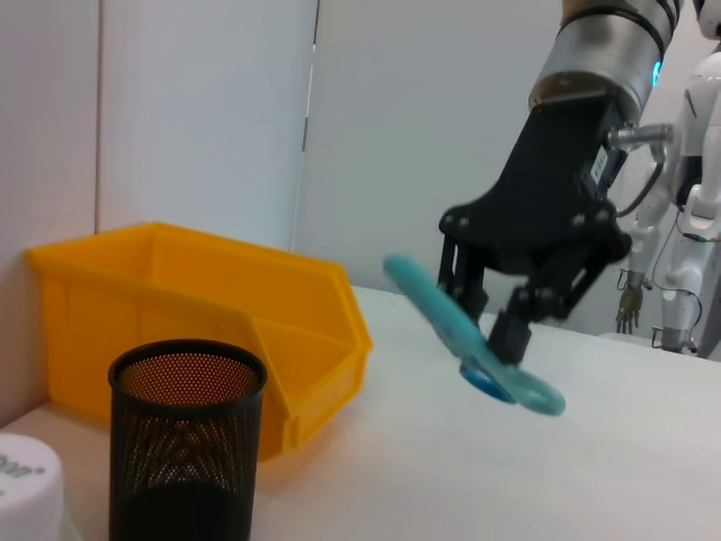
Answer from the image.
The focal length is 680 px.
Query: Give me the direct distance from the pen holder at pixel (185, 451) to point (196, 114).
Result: 38.3 centimetres
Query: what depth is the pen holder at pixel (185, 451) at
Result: 34.1 centimetres
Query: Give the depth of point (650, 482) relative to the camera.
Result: 51.1 centimetres
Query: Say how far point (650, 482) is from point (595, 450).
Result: 4.8 centimetres
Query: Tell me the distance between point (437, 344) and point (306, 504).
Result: 31.8 centimetres
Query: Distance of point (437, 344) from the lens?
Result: 72.3 centimetres
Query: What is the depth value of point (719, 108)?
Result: 173.9 centimetres
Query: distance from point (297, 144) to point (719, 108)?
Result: 133.6 centimetres
